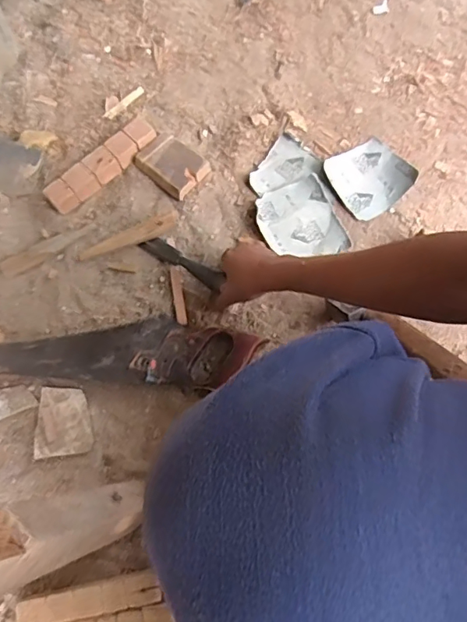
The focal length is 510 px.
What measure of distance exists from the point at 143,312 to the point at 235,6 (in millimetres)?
592

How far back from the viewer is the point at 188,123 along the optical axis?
0.801 meters

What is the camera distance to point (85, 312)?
27.47 inches

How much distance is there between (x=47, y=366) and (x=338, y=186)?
48.3 centimetres

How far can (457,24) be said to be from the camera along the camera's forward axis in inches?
34.08

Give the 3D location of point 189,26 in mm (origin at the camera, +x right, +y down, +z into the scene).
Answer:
(-77, -493, 880)

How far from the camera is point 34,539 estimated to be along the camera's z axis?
1.047ft

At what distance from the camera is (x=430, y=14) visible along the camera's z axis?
874 mm

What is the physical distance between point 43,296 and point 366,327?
0.573m

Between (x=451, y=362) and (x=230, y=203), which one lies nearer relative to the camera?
(x=451, y=362)

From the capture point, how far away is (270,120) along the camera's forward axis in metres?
0.801

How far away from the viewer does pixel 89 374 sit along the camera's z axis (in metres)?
0.636

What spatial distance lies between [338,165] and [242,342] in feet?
1.045

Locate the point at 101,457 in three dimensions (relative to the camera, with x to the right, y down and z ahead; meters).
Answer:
(-0.165, 0.184, 0.630)

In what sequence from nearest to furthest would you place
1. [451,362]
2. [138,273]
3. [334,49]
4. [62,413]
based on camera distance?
1. [451,362]
2. [62,413]
3. [138,273]
4. [334,49]

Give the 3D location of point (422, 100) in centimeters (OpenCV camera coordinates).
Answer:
(30.0, -33.4, 80.8)

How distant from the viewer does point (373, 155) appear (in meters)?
0.766

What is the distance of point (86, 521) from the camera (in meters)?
0.396

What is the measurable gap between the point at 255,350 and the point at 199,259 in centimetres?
16.5

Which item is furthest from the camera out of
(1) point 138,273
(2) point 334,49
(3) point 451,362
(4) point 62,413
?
(2) point 334,49

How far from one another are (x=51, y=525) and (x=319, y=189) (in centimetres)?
57.5

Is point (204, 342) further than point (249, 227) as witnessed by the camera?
No

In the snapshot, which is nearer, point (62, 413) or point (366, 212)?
point (62, 413)
